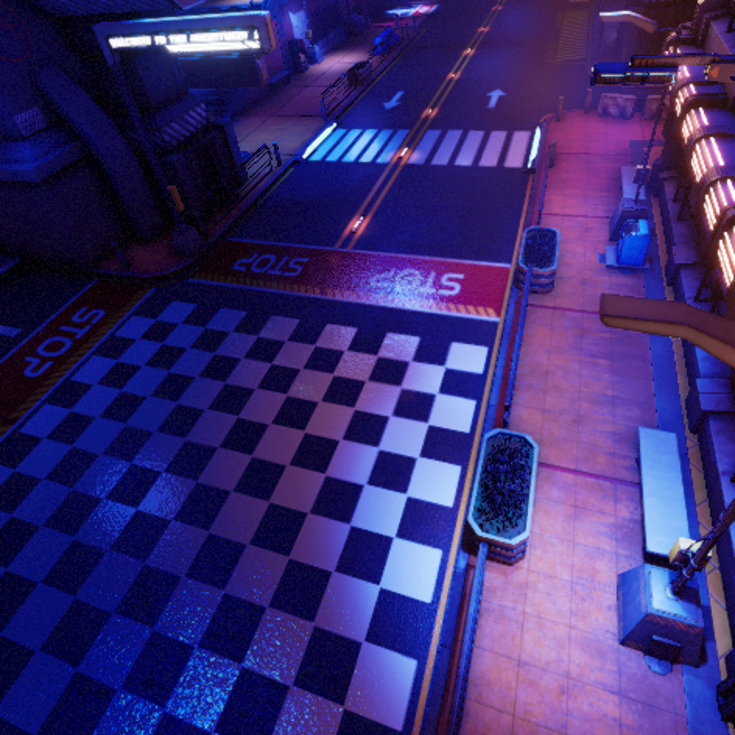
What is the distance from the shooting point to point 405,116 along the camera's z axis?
991 inches

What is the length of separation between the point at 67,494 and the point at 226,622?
5.03m

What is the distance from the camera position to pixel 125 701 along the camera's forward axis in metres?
8.65

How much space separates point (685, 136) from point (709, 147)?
158cm

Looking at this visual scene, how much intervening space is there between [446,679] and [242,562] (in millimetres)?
4152

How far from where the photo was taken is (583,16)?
116 ft

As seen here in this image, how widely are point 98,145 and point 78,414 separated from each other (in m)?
9.16

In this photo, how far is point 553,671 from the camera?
8.07m

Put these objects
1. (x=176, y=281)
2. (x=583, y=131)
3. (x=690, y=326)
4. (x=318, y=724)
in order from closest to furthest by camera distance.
(x=690, y=326) < (x=318, y=724) < (x=176, y=281) < (x=583, y=131)

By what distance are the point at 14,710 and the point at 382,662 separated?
6055 mm

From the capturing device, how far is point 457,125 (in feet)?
77.1

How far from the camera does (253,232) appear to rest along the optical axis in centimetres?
1851

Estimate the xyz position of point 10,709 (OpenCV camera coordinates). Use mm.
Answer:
(-5853, 5524, 8762)

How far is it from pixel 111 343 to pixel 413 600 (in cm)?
1133

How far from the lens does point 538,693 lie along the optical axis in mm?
7912

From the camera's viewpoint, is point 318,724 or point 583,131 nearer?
point 318,724

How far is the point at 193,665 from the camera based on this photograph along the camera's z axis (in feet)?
29.1

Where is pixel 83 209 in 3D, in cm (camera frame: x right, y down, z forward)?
(-992, -557, 1687)

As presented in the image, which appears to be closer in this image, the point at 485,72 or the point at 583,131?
the point at 583,131

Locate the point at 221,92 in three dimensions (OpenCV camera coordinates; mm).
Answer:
(-8767, -16597, 28376)

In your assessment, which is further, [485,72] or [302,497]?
[485,72]

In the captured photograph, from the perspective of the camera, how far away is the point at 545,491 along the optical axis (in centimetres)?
1001

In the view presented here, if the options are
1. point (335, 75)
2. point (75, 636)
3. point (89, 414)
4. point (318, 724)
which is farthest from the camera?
point (335, 75)
